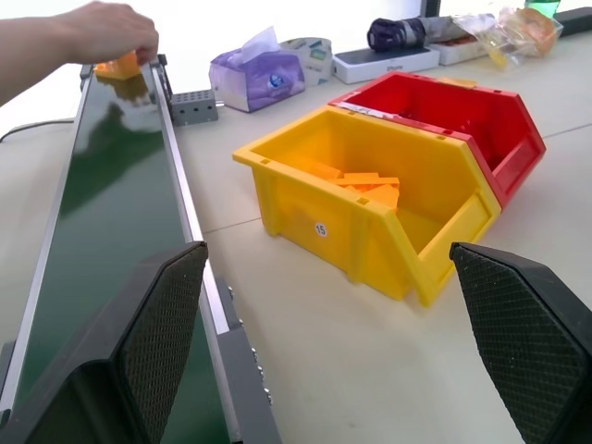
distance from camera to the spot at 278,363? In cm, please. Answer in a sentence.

The depth is 22.6 cm.

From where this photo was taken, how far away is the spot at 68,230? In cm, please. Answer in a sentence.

Its depth is about 23.4 cm.

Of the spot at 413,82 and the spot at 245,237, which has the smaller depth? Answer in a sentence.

I'd say the spot at 245,237.

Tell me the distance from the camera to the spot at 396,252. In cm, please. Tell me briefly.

Depth: 21.8 cm.

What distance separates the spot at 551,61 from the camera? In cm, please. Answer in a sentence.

That's 63.7 cm.

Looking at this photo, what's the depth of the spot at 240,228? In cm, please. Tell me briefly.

Roughly 33.4 cm from the viewpoint.

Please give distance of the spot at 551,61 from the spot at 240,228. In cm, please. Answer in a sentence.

That's roughly 65.6 cm.

